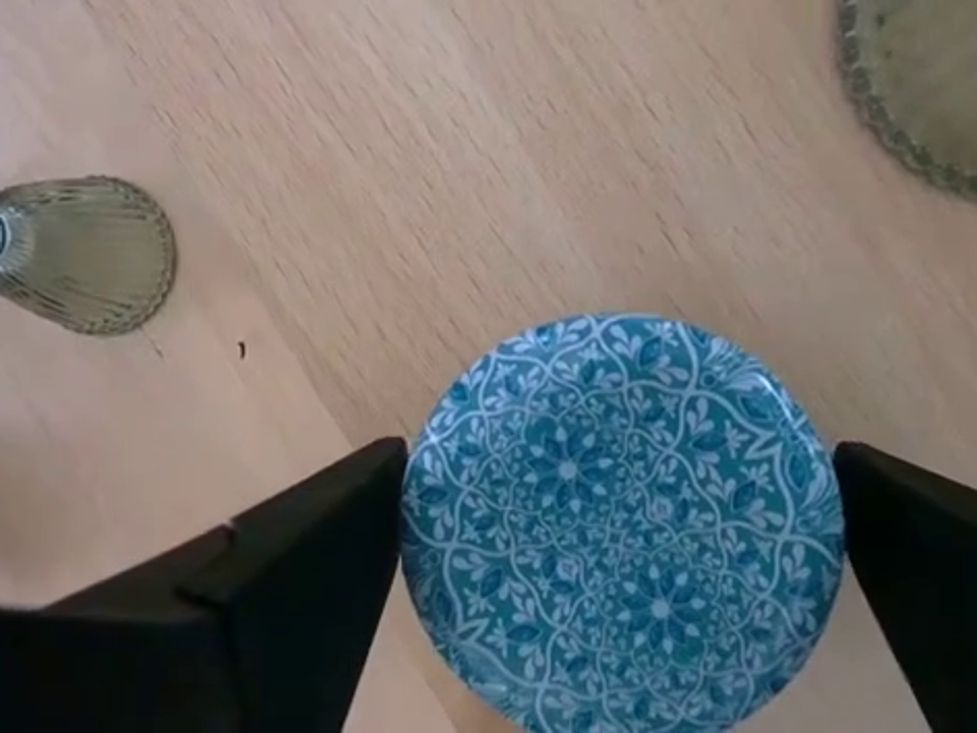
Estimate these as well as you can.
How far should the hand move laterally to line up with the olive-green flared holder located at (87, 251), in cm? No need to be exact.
Roughly 20 cm left.

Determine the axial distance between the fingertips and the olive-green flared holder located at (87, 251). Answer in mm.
That'd be 168 mm.

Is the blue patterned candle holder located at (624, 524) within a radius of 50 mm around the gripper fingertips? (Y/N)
Y.

